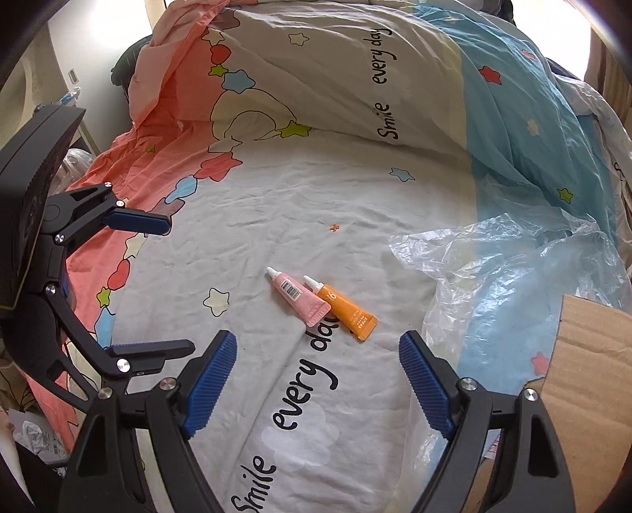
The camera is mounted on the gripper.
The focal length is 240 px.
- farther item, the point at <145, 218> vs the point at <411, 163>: The point at <411, 163>.
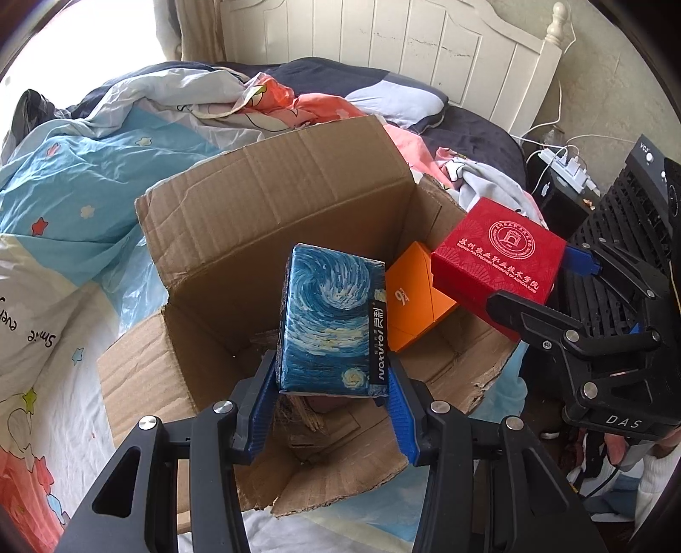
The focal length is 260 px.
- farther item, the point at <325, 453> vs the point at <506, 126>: The point at <506, 126>.
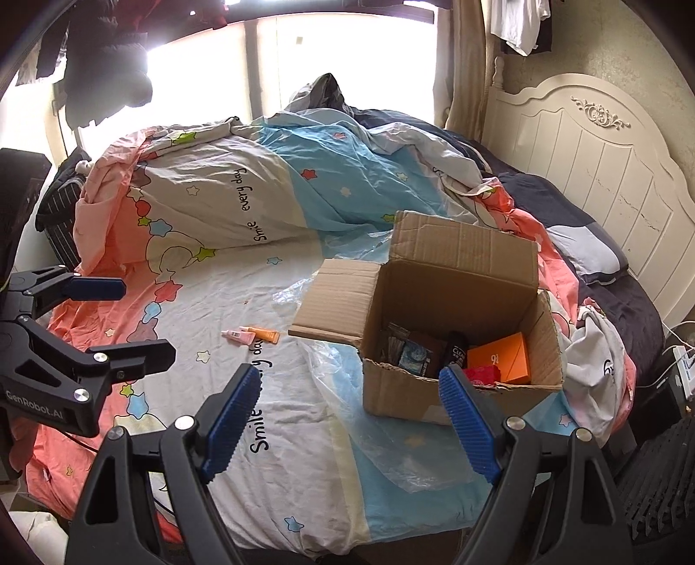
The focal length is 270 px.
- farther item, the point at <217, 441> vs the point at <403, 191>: The point at <403, 191>.
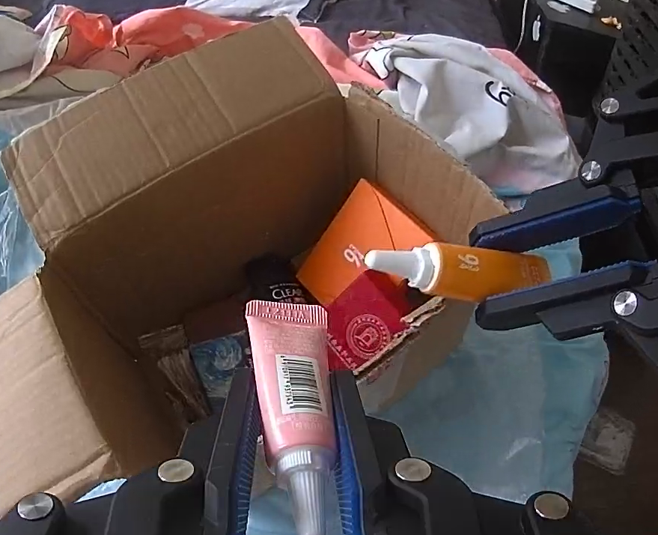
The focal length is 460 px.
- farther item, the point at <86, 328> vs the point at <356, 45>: The point at <356, 45>.
